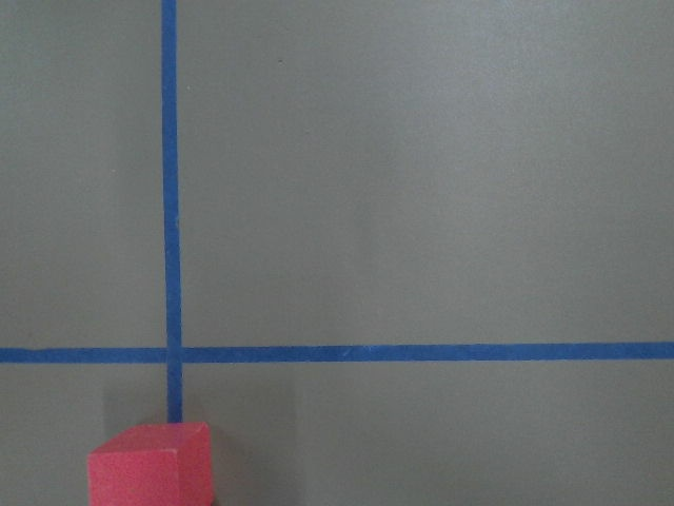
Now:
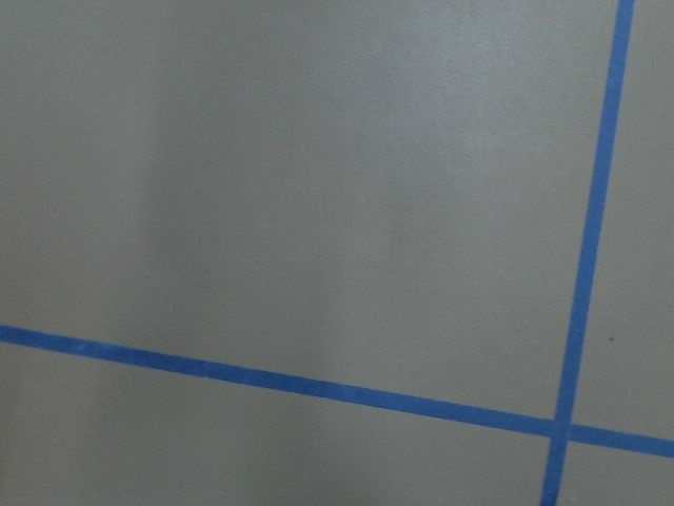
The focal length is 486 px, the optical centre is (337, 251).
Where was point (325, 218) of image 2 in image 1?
[556, 184]
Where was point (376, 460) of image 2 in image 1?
[661, 410]
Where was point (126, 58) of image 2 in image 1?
[326, 73]
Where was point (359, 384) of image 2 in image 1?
[627, 339]
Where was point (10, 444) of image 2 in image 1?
[299, 455]
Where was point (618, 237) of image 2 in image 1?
out of view
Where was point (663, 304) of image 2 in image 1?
out of view
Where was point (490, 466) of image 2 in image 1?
out of view
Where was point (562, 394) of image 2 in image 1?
out of view
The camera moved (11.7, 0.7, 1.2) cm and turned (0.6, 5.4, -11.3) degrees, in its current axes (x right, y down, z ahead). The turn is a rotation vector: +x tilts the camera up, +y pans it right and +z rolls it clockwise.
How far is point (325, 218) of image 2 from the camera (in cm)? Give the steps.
Same point in image 1: (556, 184)
Lens distortion: small
Corrected for the turn = (556, 184) rotated by (-0.6, -5.4, 11.3) degrees = (511, 230)
Parallax in x = 511 - 325 = 186 px
Pixels from centre = 511 - 337 = 174 px
Depth = (focal length · move right - pixels from centre · move ahead) / parallax = (486 · 11.7 - 174 · 1.2) / 186 = (5686.2 - 208.8) / 186 = 5477.4 / 186 = 29.4 cm
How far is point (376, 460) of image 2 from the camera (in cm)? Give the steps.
Same point in image 1: (661, 410)
Lens distortion: small
Corrected for the turn = (661, 410) rotated by (-0.6, -5.4, 11.3) degrees = (565, 460)
Parallax in x = 565 - 376 = 189 px
Pixels from centre = 565 - 337 = 228 px
Depth = (focal length · move right - pixels from centre · move ahead) / parallax = (486 · 11.7 - 228 · 1.2) / 189 = (5686.2 - 273.6) / 189 = 5412.6 / 189 = 28.6 cm
